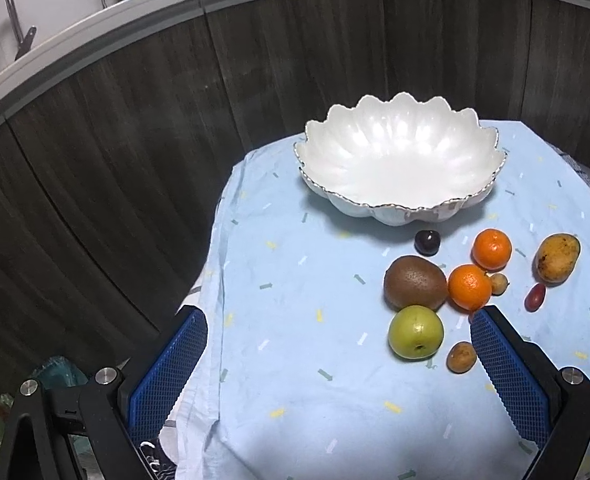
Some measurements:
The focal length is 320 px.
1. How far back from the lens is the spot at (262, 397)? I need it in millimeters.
268 mm.
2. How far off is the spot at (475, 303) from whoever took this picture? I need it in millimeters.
262 mm.
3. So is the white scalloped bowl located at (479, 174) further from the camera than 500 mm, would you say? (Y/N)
N.
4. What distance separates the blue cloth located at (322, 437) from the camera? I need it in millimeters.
232 mm.
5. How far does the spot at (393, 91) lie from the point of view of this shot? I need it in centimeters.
77.2 cm.
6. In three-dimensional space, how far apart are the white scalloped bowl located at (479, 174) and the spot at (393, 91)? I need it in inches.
20.0 in.
